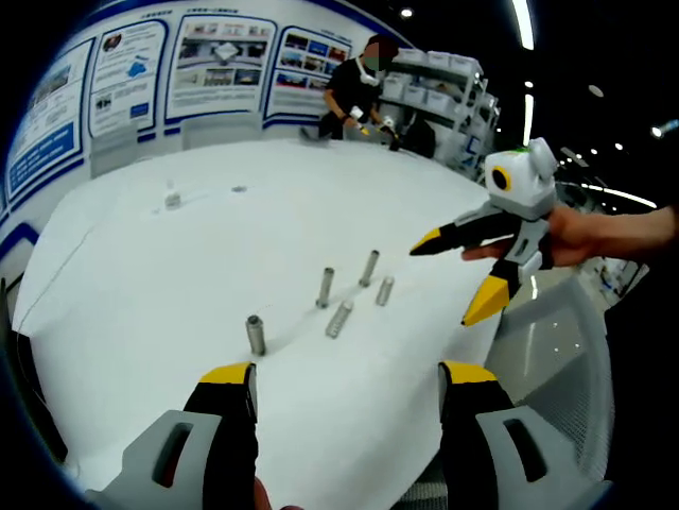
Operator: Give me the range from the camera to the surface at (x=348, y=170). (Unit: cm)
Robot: Depth: 77.0 cm.
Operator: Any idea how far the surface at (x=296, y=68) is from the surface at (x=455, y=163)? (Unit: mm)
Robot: Looks like 2260 mm.
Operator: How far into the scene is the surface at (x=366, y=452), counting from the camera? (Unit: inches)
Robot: Estimated at 5.9 in.
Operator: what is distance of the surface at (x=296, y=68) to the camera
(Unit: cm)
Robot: It's roughly 166.1 cm from the lens.
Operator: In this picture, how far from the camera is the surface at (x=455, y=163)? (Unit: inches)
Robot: Close to 99.5 in.
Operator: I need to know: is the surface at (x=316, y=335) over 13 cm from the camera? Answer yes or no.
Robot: Yes
